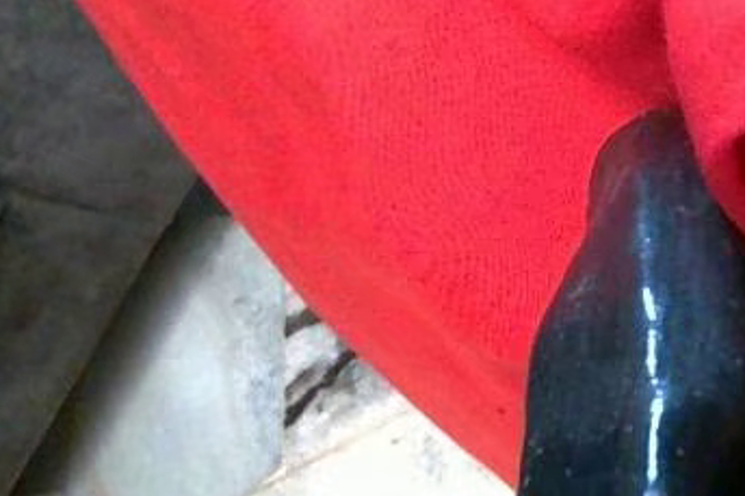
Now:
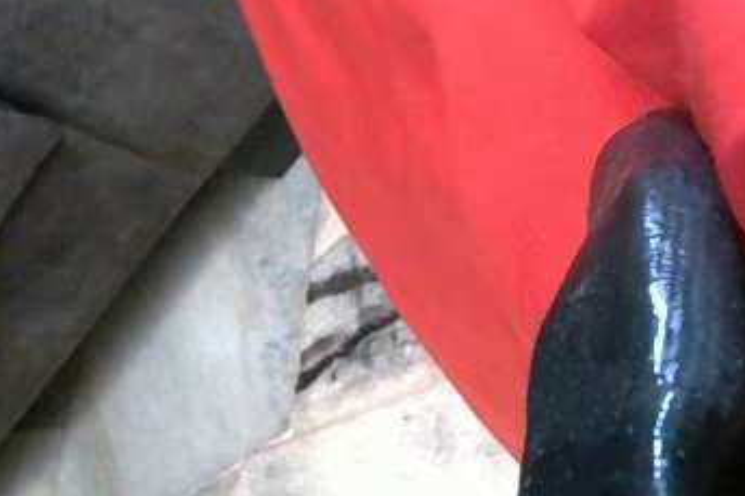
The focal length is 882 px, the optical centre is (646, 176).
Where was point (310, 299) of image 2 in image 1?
[288, 333]
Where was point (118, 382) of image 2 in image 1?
[110, 437]
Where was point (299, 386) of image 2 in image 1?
[287, 421]
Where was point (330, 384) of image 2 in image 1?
[317, 416]
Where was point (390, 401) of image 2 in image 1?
[378, 426]
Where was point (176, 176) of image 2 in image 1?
[134, 226]
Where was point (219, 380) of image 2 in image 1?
[209, 424]
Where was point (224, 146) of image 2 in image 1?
[178, 190]
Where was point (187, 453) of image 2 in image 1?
out of view
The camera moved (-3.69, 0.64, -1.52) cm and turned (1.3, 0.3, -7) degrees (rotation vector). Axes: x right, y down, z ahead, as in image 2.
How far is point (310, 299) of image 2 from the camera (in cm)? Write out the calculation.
Same point in image 1: (288, 333)
Lens distortion: small
With the camera's turn undone = (288, 333) rotated by (-1.3, -0.3, 7) degrees = (263, 309)
Disparity in x = 263 − 310 = -47 px
Pixels from centre = 263 − 646 = -383 px
Depth = (focal length × move right − pixels from centre × move ahead) ÷ disparity = (882 × (-3.69) − (-383) × (-1.52)) ÷ (-47) = (-3254.58 − 582.16) ÷ (-47) = -3836.74 ÷ (-47) = 81.6 cm
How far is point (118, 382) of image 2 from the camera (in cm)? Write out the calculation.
Same point in image 1: (110, 437)
Lens distortion: small
With the camera's turn undone = (110, 437) rotated by (-1.3, -0.3, 7) degrees = (71, 391)
Disparity in x = 71 − 118 = -47 px
Pixels from centre = 71 − 646 = -575 px
Depth = (focal length × move right − pixels from centre × move ahead) ÷ disparity = (882 × (-3.69) − (-575) × (-1.52)) ÷ (-47) = (-3254.58 − 874) ÷ (-47) = -4128.58 ÷ (-47) = 87.8 cm
